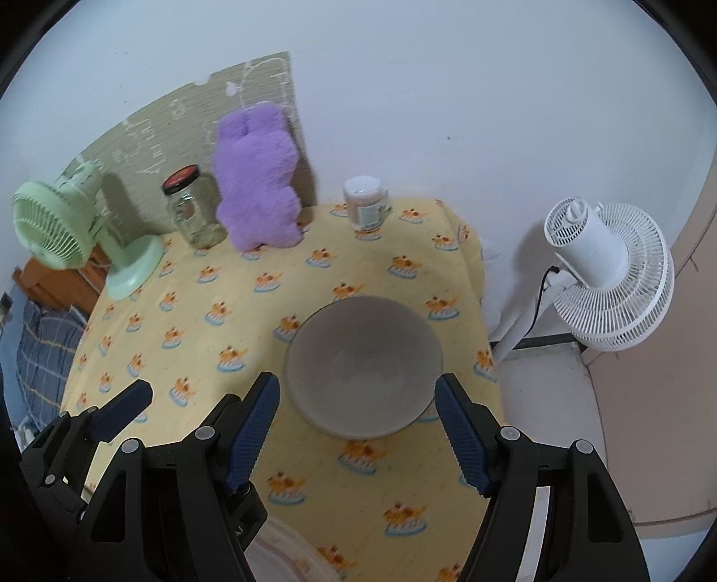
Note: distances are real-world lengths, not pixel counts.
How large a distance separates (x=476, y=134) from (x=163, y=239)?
2.075ft

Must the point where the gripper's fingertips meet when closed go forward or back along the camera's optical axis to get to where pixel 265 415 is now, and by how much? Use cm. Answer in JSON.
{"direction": "back", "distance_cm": 3.3}

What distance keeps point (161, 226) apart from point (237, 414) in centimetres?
60.1

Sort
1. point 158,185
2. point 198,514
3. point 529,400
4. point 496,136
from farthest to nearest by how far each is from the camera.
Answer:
point 529,400
point 158,185
point 496,136
point 198,514

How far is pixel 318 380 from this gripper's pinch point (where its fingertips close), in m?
0.108

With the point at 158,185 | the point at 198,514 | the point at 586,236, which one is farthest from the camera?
the point at 158,185

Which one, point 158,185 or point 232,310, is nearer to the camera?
point 232,310

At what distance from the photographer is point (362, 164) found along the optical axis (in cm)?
40.9

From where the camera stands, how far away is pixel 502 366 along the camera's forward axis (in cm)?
97.3

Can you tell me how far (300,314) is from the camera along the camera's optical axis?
33.2cm

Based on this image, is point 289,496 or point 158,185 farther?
point 158,185

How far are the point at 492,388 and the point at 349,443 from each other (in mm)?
158

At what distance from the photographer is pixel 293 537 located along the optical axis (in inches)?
6.35

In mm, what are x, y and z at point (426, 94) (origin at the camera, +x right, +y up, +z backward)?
(102, 309, -305)

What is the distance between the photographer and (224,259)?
40.9 centimetres

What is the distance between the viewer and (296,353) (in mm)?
230

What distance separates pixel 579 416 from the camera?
0.790m

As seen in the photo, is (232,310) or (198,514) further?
(232,310)

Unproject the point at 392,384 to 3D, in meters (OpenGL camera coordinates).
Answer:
(0.030, -0.063, -0.218)

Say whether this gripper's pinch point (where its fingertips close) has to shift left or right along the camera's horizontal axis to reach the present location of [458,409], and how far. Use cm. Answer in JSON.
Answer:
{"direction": "right", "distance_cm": 3.5}

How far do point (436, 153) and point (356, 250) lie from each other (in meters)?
0.214

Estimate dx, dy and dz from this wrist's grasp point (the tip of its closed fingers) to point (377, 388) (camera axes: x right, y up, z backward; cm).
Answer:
(1.6, -3.0, -9.0)

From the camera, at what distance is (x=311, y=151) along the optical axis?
1.273 feet

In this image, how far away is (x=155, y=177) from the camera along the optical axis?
0.386m

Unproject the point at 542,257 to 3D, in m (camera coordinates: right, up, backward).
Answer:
(0.460, 0.122, -0.562)

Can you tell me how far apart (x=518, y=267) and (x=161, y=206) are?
2.719 feet

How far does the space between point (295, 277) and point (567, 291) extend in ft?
1.585
